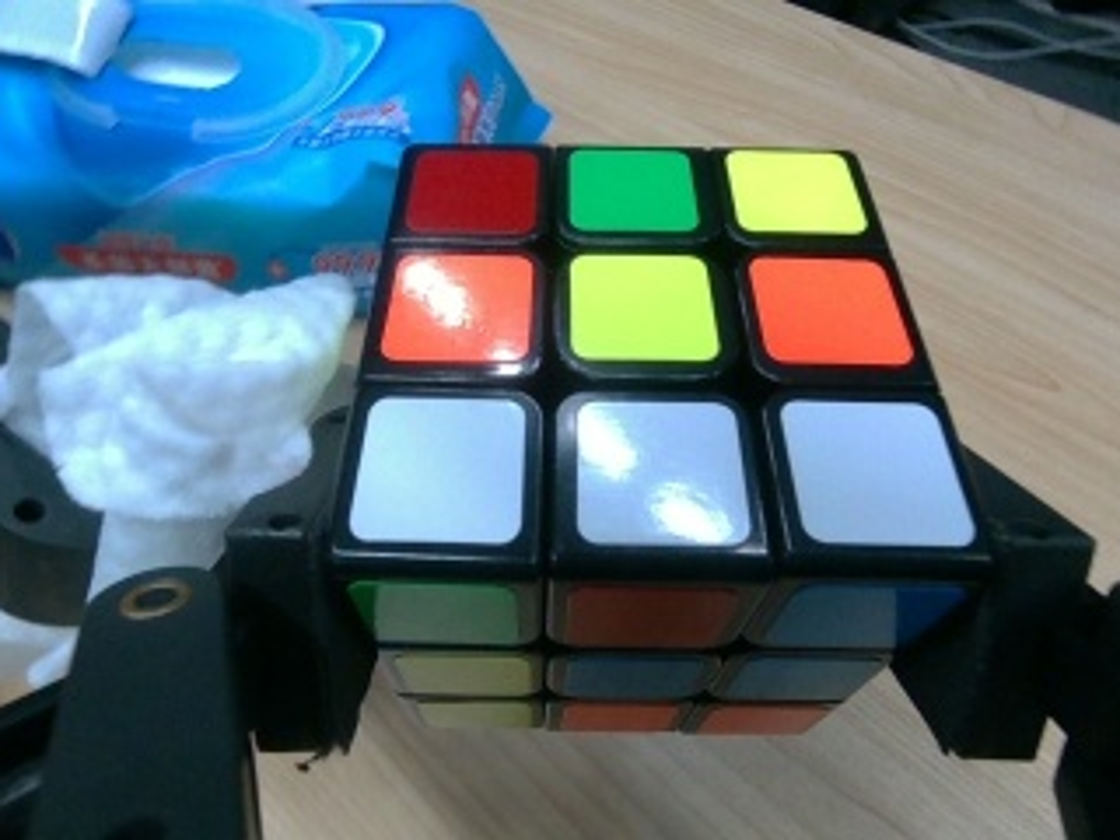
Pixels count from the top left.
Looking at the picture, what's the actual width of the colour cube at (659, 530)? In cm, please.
5.9 centimetres
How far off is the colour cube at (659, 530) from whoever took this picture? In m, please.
0.069 metres
